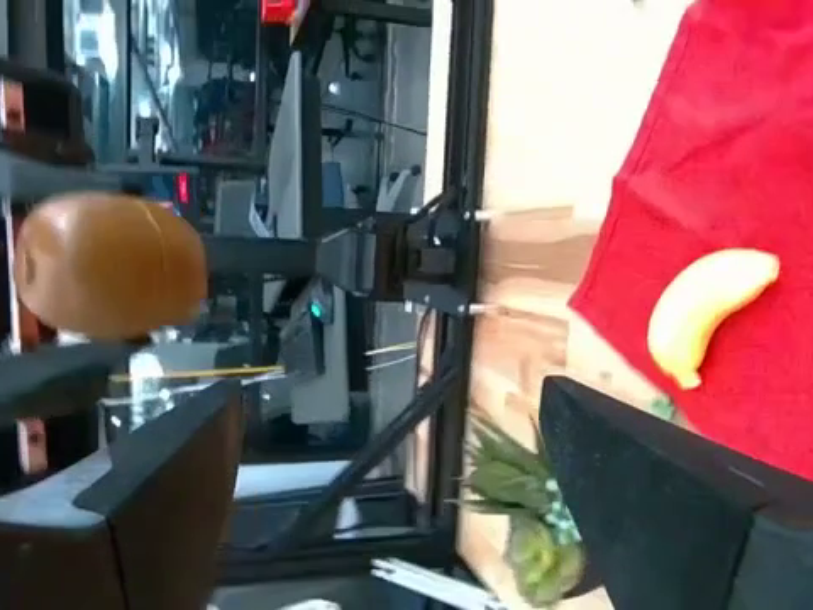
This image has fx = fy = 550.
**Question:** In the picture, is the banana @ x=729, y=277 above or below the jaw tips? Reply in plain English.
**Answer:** In the picture, the banana @ x=729, y=277 is above the jaw tips.

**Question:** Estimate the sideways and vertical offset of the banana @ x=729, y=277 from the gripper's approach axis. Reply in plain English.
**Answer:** Go 20.1cm to the right and 3.5cm down.

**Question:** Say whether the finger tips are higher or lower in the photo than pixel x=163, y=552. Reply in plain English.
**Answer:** In the photo, the finger tips appear higher than pixel x=163, y=552.

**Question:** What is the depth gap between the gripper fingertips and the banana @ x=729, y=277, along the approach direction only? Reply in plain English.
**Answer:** Something like 19.2cm.

